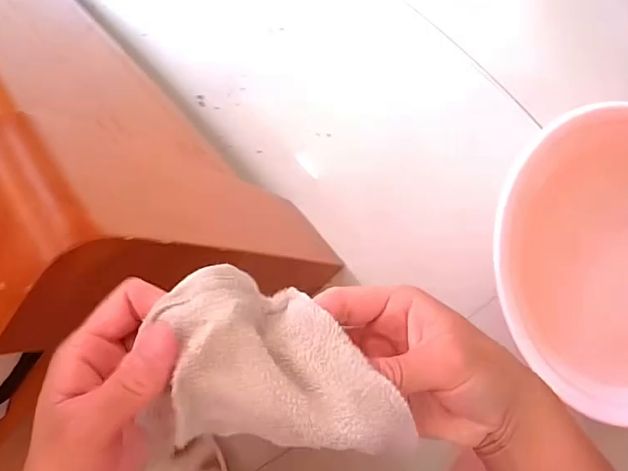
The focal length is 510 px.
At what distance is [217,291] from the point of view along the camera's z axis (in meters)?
0.205

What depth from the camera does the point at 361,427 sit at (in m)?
0.200

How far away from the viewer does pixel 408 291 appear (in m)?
0.251

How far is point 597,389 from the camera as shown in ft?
1.551

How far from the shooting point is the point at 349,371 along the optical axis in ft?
0.693

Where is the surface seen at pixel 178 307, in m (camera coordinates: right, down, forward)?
(-0.055, 0.029, 0.201)

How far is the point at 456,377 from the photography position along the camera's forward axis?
0.220 metres

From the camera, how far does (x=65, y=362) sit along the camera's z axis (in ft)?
0.645

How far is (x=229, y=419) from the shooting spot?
204 millimetres

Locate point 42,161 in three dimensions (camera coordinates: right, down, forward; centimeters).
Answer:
(-15.4, -4.9, 26.4)

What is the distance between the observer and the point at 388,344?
0.259 meters

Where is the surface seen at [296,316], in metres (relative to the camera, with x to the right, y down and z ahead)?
(-0.008, 0.036, 0.224)
